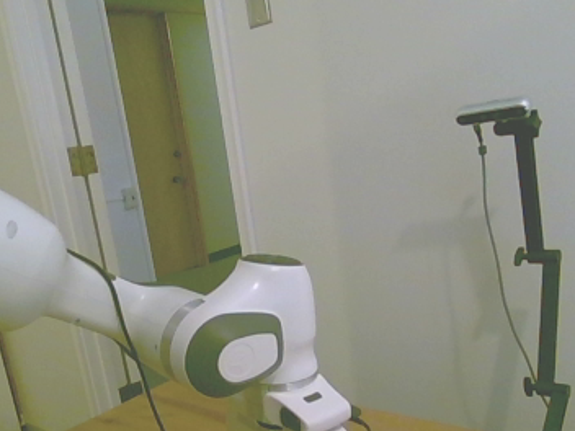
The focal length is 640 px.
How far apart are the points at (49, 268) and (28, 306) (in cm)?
3.2
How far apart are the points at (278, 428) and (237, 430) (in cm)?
10.3
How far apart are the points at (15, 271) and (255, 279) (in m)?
0.244
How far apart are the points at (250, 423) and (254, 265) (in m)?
0.219
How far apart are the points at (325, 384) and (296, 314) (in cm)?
9.5
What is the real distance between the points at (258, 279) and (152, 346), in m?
0.127
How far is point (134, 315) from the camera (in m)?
0.674
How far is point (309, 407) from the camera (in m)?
0.668
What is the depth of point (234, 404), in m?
0.787
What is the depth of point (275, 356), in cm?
64.1
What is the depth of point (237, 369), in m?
0.616
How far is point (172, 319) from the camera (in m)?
0.633
